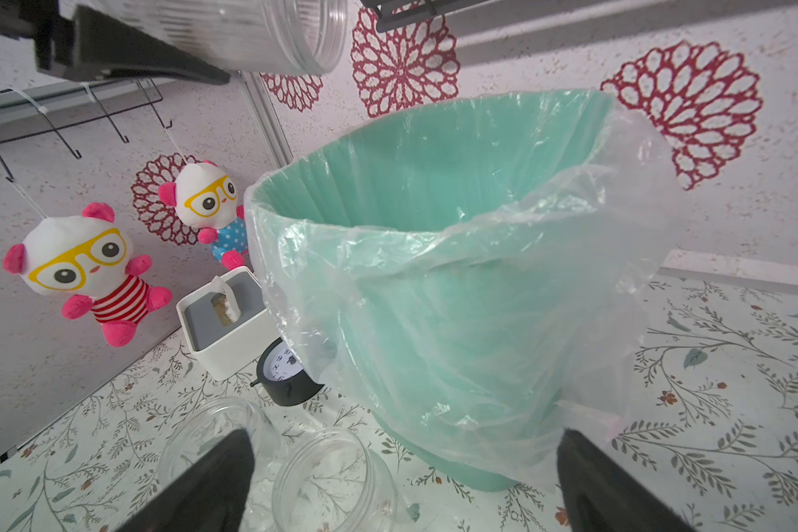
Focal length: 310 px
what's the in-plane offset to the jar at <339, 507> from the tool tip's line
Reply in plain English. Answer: To line the gripper up with the jar at <339, 507>, it should move 6.4 centimetres left and 23.1 centimetres down.
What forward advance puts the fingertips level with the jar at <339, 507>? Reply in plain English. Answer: The forward offset of the jar at <339, 507> from the gripper's fingertips along the tool axis is 10.9 centimetres.
